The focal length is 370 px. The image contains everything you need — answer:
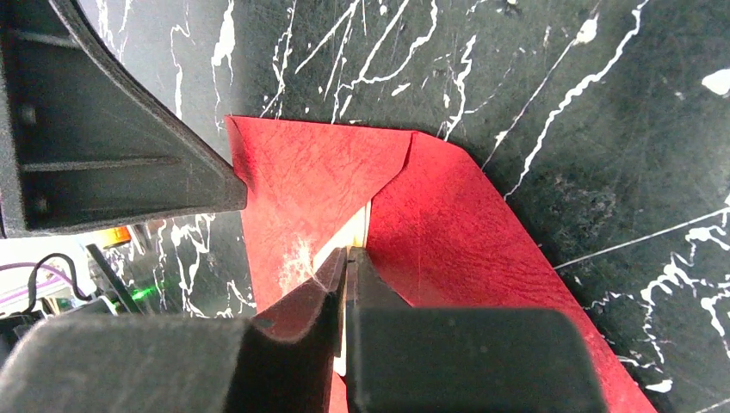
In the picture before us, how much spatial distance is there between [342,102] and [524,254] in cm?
7.9

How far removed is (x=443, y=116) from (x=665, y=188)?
0.188 feet

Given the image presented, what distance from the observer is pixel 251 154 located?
0.572 feet

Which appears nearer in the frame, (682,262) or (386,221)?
(682,262)

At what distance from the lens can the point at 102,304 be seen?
1.399 ft

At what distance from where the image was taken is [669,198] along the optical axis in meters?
0.083

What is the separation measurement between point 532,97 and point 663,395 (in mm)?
85

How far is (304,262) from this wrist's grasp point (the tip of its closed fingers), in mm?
29

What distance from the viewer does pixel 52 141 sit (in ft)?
0.396

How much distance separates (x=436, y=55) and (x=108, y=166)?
0.115m

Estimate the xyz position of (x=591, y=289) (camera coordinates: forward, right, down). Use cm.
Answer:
(10.0, 6.1, 2.1)

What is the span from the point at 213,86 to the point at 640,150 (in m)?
0.175

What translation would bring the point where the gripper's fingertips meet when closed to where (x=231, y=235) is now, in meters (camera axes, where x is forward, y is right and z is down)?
(0.069, -0.070, -0.003)

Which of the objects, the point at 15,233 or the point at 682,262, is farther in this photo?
the point at 15,233

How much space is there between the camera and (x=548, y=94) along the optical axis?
0.301ft

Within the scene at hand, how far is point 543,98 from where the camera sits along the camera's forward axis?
9.3 cm

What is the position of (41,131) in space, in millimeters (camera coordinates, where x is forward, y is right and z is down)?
(118, -104, -25)

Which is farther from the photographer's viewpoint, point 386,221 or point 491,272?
point 386,221

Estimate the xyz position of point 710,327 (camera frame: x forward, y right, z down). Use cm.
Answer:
(8.6, 8.0, 2.7)

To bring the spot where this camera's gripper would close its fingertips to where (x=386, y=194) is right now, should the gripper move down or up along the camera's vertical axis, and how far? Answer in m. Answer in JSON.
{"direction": "up", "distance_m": 0.023}

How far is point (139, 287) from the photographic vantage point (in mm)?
383

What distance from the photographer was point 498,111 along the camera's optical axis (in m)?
0.101

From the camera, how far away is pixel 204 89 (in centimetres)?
18.8

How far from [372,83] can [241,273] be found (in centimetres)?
15.2

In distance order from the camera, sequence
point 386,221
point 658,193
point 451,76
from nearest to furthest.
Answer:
1. point 658,193
2. point 451,76
3. point 386,221

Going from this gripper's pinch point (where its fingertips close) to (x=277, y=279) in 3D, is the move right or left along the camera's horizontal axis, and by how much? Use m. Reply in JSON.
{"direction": "left", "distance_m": 0.037}

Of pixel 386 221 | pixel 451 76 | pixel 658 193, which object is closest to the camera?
pixel 658 193
